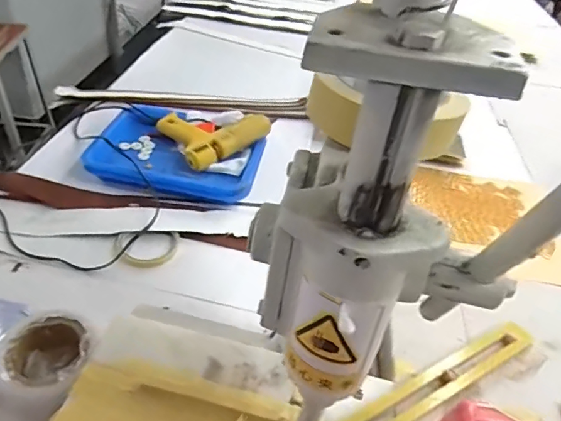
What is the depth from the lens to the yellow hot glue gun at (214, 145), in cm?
87.2
